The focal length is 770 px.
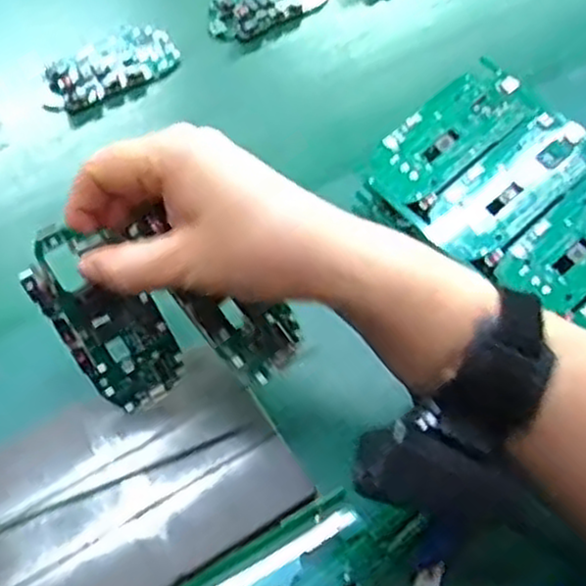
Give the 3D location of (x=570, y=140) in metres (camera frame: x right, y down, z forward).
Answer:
(0.158, -0.086, 0.444)

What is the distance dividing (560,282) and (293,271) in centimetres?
17.1

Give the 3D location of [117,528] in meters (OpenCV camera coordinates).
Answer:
(-0.082, 0.109, 0.355)

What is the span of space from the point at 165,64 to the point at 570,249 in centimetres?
30.0

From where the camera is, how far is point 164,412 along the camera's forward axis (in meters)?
0.390

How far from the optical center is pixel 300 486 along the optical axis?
0.377 meters

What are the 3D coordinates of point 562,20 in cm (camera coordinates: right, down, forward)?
(27.0, -27.3, 78.7)

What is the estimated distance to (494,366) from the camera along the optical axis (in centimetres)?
30.9

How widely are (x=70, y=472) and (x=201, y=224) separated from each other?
0.470ft

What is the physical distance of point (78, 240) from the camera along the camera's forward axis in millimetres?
347

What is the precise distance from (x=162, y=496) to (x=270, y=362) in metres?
0.085

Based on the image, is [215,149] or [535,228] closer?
[215,149]

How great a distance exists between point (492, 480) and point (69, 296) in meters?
0.204

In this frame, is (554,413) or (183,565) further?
(183,565)

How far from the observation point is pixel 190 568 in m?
0.352

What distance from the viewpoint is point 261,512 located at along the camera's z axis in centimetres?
36.9

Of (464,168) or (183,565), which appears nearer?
(183,565)

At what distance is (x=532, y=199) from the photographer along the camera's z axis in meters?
0.430

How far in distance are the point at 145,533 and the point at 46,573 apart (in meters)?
0.047

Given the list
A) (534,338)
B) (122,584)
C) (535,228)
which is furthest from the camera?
(535,228)

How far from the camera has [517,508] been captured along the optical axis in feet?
1.086

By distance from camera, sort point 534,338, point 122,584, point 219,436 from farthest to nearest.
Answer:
point 219,436 → point 122,584 → point 534,338

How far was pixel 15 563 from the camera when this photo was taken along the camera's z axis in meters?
0.345
